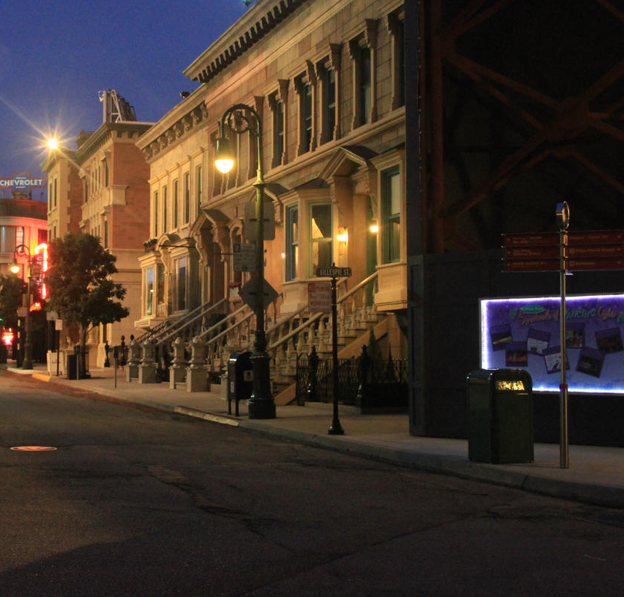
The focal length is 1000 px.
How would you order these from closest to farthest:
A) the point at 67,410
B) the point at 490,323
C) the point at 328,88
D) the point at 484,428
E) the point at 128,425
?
the point at 484,428 < the point at 490,323 < the point at 128,425 < the point at 67,410 < the point at 328,88

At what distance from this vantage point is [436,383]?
1604 centimetres

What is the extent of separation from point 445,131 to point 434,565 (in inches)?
469

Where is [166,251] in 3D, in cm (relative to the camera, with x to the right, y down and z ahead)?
(-626, -202, 4273)

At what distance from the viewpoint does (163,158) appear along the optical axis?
4521cm

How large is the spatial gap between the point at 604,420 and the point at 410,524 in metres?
6.75

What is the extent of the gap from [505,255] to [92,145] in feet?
164

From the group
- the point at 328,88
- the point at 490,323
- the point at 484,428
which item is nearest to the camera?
the point at 484,428

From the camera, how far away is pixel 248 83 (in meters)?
33.8

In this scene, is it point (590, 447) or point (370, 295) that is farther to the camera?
point (370, 295)

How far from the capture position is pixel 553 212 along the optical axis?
18216 millimetres

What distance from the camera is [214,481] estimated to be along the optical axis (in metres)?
11.5

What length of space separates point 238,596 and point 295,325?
22.2 m

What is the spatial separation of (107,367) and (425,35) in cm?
4096

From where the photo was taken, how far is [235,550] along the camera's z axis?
7.60 m

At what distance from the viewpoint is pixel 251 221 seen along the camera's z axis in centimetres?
2128

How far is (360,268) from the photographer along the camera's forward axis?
26.4m

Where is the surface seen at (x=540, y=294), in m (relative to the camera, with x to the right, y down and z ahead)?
(3.49, -0.07, 15.24)

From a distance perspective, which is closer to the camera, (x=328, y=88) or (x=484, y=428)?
(x=484, y=428)

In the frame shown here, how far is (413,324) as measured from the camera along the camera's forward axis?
1640cm

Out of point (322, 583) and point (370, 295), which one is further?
point (370, 295)

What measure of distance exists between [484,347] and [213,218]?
20928 millimetres

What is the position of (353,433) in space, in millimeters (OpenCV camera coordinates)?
(696, 2271, 16794)
